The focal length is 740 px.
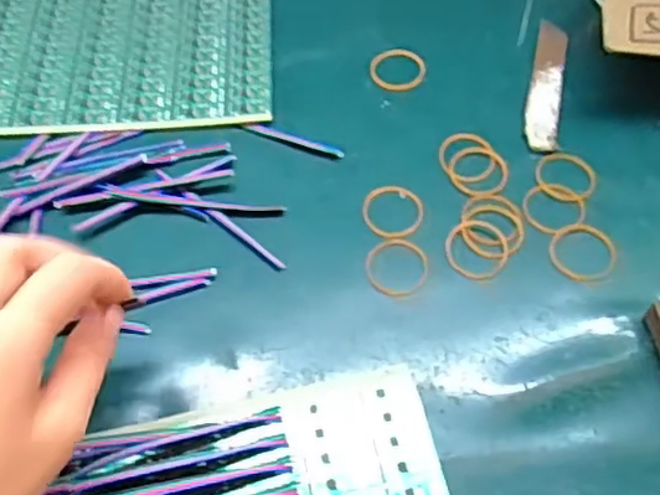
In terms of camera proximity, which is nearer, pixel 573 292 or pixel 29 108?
pixel 573 292

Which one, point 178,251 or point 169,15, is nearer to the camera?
point 178,251

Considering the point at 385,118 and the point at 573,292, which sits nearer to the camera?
the point at 573,292

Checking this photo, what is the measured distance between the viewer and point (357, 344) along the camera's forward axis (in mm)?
370

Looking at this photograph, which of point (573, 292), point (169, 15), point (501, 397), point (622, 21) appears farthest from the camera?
point (169, 15)

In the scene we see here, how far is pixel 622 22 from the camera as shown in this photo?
0.437 m

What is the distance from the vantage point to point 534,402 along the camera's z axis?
1.162ft

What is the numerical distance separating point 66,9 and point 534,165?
328mm

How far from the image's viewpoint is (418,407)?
0.352 m

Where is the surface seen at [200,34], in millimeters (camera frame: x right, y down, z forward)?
(-85, -140, 486)

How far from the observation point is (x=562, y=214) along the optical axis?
0.412 metres

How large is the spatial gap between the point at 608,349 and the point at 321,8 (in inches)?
11.32

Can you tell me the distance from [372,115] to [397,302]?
12.8cm

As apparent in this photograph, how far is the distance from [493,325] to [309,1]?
0.262 metres

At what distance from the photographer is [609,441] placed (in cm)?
34.6

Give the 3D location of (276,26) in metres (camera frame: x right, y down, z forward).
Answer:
(-0.036, -0.146, 0.491)

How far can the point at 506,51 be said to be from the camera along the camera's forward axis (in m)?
0.479

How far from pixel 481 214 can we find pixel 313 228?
0.306ft

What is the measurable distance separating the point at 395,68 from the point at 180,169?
0.152m

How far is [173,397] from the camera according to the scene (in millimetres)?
360

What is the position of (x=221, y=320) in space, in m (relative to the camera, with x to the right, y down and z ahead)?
(-0.056, 0.038, 0.380)

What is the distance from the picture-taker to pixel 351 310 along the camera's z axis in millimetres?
381

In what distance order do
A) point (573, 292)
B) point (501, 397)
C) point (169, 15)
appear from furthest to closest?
point (169, 15), point (573, 292), point (501, 397)
